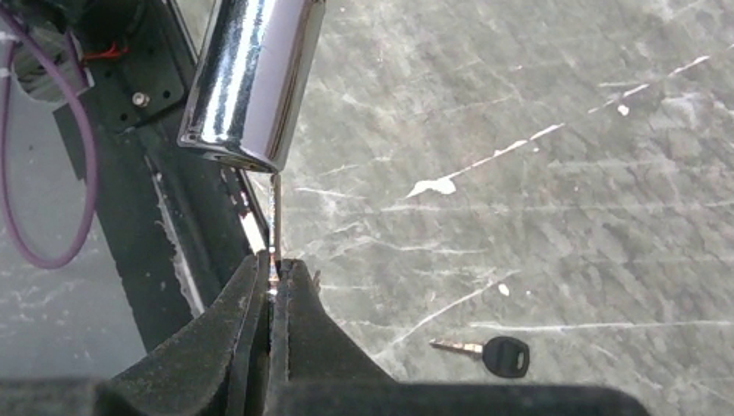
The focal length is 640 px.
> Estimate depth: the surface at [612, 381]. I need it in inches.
It's 16.7 inches away.
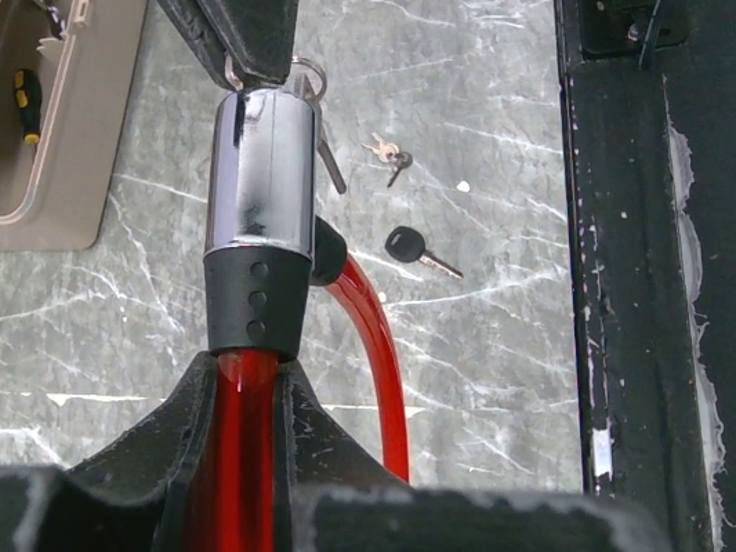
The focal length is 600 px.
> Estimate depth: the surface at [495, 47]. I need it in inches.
It's 20.2 inches away.
